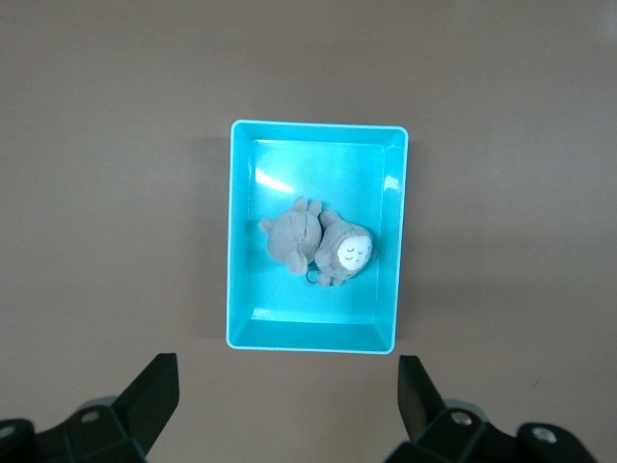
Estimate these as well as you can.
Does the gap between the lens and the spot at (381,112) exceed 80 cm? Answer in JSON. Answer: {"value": false}
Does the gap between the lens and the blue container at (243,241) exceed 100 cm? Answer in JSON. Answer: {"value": false}
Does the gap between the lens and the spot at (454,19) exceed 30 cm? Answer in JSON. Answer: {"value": true}
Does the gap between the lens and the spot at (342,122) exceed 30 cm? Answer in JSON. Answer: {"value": true}
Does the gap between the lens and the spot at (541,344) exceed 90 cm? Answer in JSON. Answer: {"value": false}
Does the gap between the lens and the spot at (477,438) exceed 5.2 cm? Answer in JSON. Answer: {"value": true}
